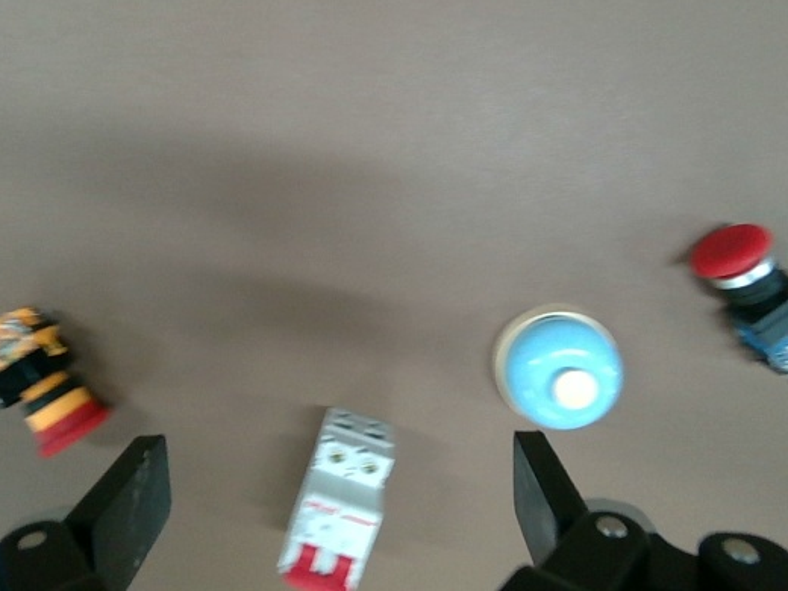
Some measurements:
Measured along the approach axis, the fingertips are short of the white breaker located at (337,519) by 0.099 meters.
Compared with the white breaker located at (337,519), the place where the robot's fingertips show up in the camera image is higher.
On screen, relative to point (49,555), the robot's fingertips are higher.
